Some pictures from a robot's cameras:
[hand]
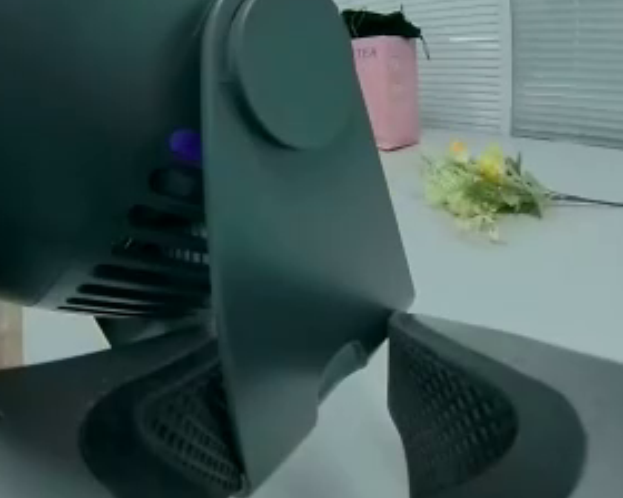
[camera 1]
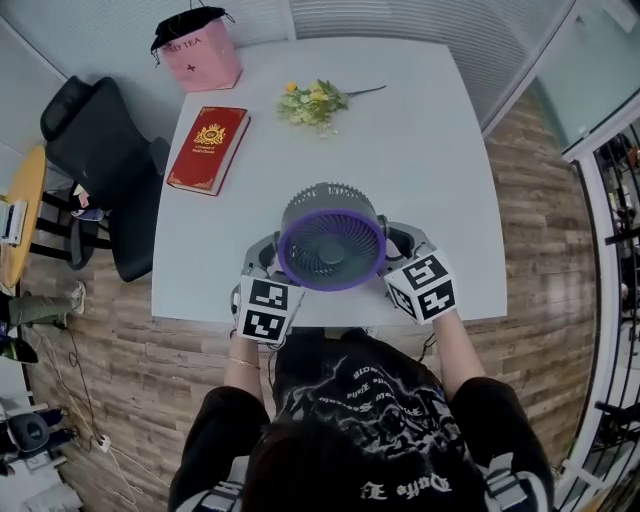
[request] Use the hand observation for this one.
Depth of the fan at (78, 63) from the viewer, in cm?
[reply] 4.1
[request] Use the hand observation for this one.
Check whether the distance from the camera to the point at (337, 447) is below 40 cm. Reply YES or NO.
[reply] YES.
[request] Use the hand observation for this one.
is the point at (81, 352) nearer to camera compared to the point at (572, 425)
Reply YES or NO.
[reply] NO.
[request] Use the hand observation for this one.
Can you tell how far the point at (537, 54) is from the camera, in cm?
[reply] 60.6
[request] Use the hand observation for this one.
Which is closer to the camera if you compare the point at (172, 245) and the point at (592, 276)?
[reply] point at (172, 245)
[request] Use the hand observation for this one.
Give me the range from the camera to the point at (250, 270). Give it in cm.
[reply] 6.7
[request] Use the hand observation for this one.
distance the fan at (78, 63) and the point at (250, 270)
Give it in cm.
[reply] 4.8
